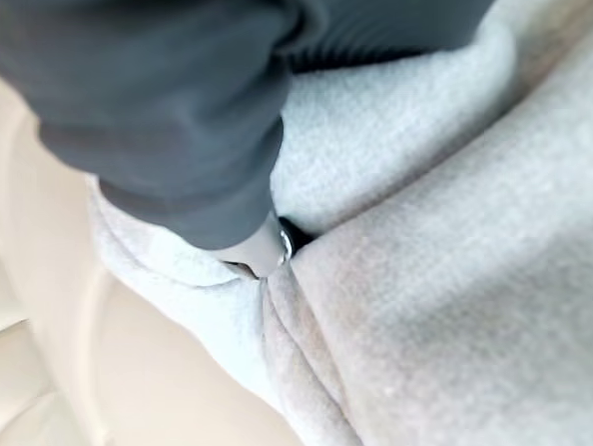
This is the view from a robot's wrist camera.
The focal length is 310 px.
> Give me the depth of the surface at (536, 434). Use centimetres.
7.2
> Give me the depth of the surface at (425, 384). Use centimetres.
8.4
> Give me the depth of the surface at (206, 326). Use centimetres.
11.2
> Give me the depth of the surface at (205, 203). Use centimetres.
7.6
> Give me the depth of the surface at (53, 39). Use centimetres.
4.2
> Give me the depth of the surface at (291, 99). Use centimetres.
7.6
